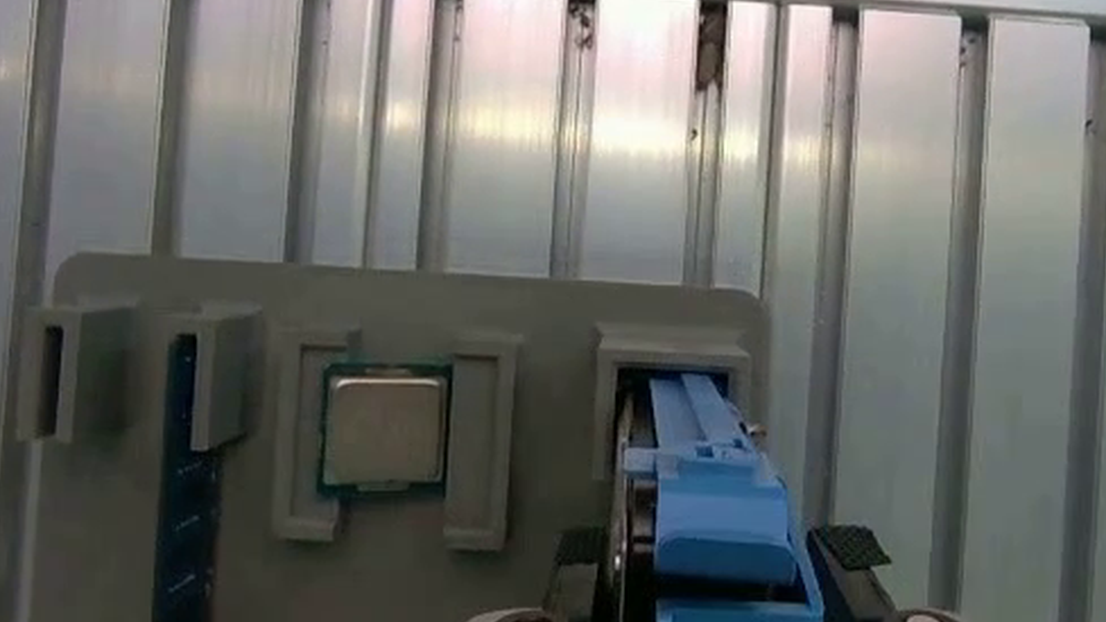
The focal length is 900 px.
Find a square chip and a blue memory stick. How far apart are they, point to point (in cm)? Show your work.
Square chip: pixel (383, 428), depth ≈ 24.7 cm
Blue memory stick: pixel (188, 573), depth ≈ 24.2 cm
Difference across the image ≈ 6.5 cm
Depth difference = 24.7 - 24.2 = 0.5 cm
Total distance = √(difference across the image² + depth difference²) = √(6.5² + 0.5²) = 6.5 cm
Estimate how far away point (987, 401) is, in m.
0.270
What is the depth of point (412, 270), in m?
0.268
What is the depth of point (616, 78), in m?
0.271
